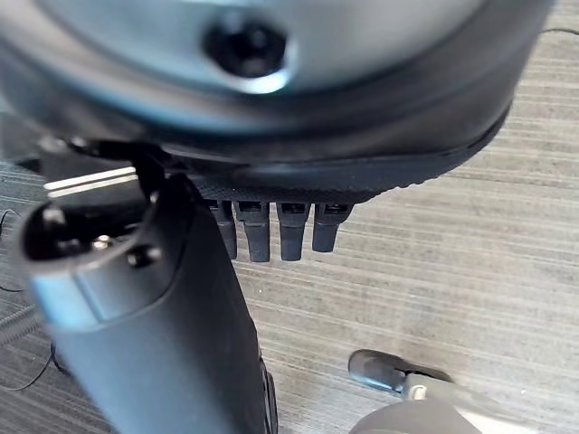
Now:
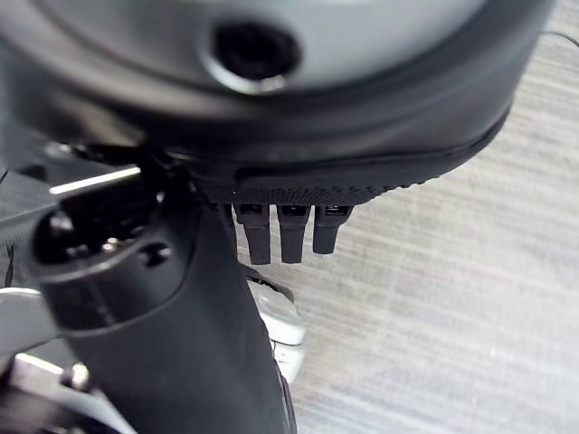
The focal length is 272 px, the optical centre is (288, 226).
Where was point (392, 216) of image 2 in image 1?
[392, 250]
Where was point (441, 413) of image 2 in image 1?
out of view
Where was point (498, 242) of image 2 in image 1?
[515, 269]
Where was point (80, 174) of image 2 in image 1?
moved
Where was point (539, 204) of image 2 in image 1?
[560, 222]
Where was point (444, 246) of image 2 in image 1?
[453, 277]
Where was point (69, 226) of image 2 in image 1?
moved
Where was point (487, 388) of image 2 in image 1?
[519, 431]
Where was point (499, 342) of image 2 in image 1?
[529, 380]
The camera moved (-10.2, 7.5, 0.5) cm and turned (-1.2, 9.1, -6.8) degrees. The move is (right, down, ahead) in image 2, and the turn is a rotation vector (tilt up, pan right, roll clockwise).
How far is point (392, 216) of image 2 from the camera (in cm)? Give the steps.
Same point in image 1: (392, 250)
Lens distortion: small
Corrected for the turn = (392, 250) rotated by (1.2, -9.1, 6.8) degrees = (342, 252)
Disparity in x = 342 - 392 = -50 px
Pixels from centre = 342 - 288 = 54 px
Depth = (focal length * move right - pixels from centre * move ahead) / disparity = (272 * (-10.2) - 54 * 0.5) / (-50) = (-2774.4 - 27) / (-50) = -2801.4 / (-50) = 56.0 cm
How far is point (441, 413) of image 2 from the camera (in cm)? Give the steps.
Same point in image 1: out of view, so can't triangulate
Depth ≈ 52.8 cm
